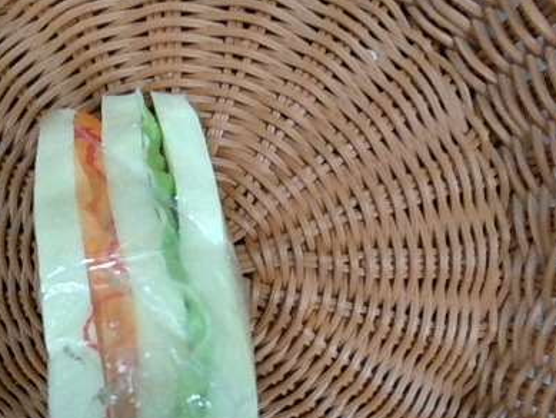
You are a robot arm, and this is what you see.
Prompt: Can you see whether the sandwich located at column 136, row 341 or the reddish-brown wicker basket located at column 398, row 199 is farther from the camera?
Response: the reddish-brown wicker basket

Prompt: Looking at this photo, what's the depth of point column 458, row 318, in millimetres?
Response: It's 197 millimetres away.

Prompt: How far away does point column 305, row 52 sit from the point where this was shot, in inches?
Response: It's 7.4 inches away.

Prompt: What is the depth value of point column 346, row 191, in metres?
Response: About 0.193 metres.

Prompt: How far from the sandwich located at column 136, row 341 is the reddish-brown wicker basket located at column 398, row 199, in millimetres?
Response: Straight line: 109 millimetres.

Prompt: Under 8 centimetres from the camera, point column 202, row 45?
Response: no

